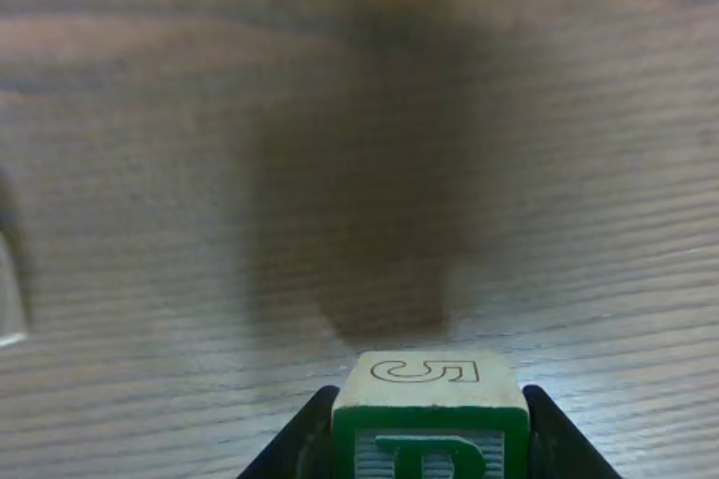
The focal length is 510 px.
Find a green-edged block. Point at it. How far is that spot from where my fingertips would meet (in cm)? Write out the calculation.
Where the fingertips would meet: pixel (416, 417), depth ≈ 9.5 cm
Green-edged block: pixel (433, 423), depth ≈ 7.5 cm
Ahead = object depth - fingertip depth = 7.5 - 9.5 = -2.0 cm
Right of the fingertips ≈ 0.3 cm
Down from the fingertips ≈ -0.6 cm
Distance = √(ahead² + right² + down²) = √((-2.0)² + 0.3² + (-0.6)²) = 2.1 cm
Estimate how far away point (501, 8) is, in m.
0.134
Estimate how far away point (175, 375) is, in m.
0.132
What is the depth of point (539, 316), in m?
0.137
